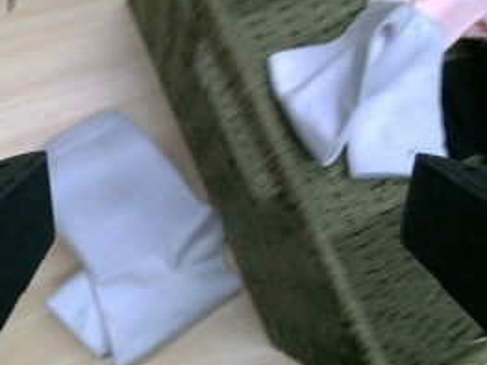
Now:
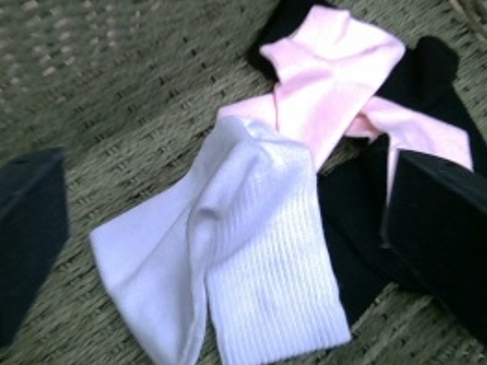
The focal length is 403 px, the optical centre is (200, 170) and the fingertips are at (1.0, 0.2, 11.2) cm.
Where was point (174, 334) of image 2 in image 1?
[333, 125]
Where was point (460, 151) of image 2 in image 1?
out of view
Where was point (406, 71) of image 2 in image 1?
out of view
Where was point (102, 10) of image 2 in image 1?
out of view
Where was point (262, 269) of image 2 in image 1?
[389, 112]
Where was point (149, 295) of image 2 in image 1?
[314, 100]
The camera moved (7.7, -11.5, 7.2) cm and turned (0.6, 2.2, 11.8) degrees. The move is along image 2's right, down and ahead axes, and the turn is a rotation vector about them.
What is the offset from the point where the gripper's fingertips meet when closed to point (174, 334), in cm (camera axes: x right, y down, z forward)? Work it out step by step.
Same point in image 1: (333, 125)
Lens distortion: small
Without the rotation = (333, 125) rotated by (-0.6, -2.2, -11.8) degrees = (305, 105)
Disparity in y = 105 − 334 = -229 px
Pixels from centre = 105 − 170 = -65 px
Depth = (focal length × move down − pixels from centre × move ahead) / disparity = (403 × (-11.5) − (-65) × 7.2) / (-229) = (-4634.5 − (-468)) / (-229) = -4166.5 / (-229) = 18.2 cm
Right of the camera = (x − centre x) × depth / focal length = (174 − 200) × 18.2 / 403 = -1.2 cm
Down from the camera = (y − centre y) × depth / focal length = (334 − 170) × 18.2 / 403 = 7.4 cm
From the fingertips = (right, down, depth) − fingertips = (-1.2, 7.4, 18.2) − (1.0, 0.2, 11.2) = (-2.2, 7.2, 7.0) cm
Would the fingertips close on that exact spot? no
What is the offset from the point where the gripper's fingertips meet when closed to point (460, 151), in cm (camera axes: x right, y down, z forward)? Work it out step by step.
Same point in image 1: out of view, so can't triangulate
Depth ≈ 25.1 cm
Right of the camera = (x − centre x) × depth / focal length = (460 − 200) × 25.1 / 403 = 16.2 cm
Down from the camera = (y − centre y) × depth / focal length = (151 − 170) × 25.1 / 403 = -1.2 cm
From the fingertips = (right, down, depth) − fingertips = (16.2, -1.2, 25.1) − (1.0, 0.2, 11.2) = (15.2, -1.4, 13.9) cm
Would the fingertips close on that exact spot? no
